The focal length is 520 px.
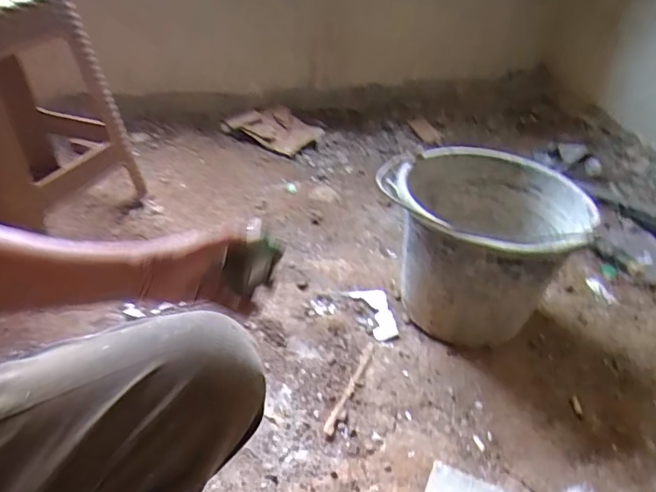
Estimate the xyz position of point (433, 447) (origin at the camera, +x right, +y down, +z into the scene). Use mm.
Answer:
(156, 299, 771)

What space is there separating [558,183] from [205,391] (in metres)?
0.807

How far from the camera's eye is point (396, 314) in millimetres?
996

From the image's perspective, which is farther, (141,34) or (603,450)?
(141,34)

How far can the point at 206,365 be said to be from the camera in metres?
0.381

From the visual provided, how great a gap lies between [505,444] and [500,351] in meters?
0.185

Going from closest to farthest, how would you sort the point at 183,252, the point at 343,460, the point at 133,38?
the point at 183,252 < the point at 343,460 < the point at 133,38

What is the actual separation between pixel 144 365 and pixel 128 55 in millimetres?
1349

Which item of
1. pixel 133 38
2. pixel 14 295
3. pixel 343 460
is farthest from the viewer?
pixel 133 38

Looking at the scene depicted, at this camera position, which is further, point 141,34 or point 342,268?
point 141,34

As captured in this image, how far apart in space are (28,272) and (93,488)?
21.7 cm

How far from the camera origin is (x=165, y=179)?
132.4 centimetres

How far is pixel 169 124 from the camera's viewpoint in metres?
1.534

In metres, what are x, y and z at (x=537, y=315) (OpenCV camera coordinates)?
(0.425, 0.141, 1.056)

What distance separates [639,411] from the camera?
0.838 meters

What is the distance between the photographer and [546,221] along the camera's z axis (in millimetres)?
987

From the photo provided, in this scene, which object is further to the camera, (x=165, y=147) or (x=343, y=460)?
(x=165, y=147)

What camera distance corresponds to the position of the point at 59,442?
36.0cm

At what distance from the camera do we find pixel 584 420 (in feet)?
2.688

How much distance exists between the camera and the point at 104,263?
52.0 centimetres

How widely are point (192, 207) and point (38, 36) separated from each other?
0.466 meters

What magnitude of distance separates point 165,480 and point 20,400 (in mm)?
117

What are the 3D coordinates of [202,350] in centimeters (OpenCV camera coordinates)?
(-9.4, 7.9, 39.1)
